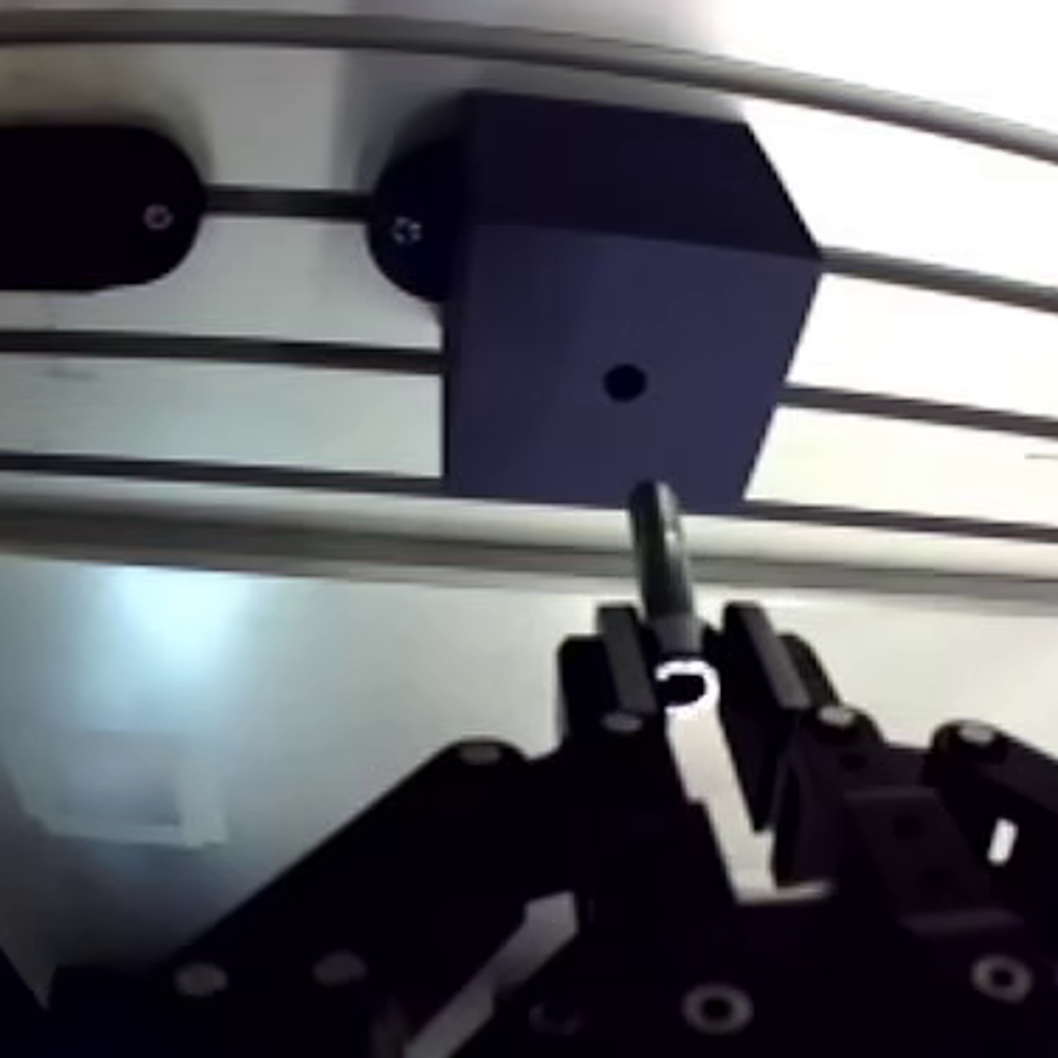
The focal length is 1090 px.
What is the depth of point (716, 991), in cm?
8.2
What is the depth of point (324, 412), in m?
0.327
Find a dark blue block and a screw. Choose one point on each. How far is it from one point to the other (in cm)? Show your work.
Dark blue block: pixel (637, 254), depth ≈ 21.2 cm
Screw: pixel (198, 977), depth ≈ 9.2 cm
Offset across the image ≈ 11.4 cm
Depth offset = 21.2 - 9.2 = 12.0 cm
Straight-line distance = √(offset across the image² + depth offset²) = √(11.4² + 12.0²) = 16.6 cm
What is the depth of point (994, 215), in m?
0.279
